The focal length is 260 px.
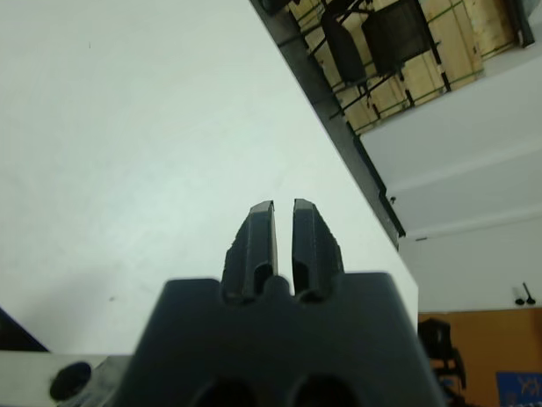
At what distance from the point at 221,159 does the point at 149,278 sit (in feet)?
0.439

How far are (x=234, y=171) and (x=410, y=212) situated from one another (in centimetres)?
270.2

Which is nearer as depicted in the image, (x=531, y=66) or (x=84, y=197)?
(x=84, y=197)

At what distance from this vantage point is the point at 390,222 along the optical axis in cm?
271.2

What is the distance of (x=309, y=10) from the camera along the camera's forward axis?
7.074ft

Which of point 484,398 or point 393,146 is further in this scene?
point 393,146

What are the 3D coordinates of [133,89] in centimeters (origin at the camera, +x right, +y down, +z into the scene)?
(-11.3, -9.4, 22.5)

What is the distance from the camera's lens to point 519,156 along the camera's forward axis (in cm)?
195.6

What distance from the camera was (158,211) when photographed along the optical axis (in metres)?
0.210

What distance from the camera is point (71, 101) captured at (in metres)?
0.189

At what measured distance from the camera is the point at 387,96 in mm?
2293

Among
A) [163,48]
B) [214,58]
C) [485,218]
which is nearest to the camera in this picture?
[163,48]

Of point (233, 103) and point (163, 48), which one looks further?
point (233, 103)

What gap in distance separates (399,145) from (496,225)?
1.112m

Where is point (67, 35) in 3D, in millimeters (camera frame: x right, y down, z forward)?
(-149, -123, 200)

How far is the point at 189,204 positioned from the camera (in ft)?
0.756

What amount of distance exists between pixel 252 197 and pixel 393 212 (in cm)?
269.9

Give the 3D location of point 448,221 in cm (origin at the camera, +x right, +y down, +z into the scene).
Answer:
(170.8, 16.8, 241.9)

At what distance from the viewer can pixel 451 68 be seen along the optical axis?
2017 millimetres

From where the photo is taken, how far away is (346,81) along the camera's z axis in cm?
175.3

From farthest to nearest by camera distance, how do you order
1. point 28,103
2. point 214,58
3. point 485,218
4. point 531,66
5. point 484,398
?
point 485,218, point 531,66, point 484,398, point 214,58, point 28,103

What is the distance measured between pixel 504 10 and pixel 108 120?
2.912 m

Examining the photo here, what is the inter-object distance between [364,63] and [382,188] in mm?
1149
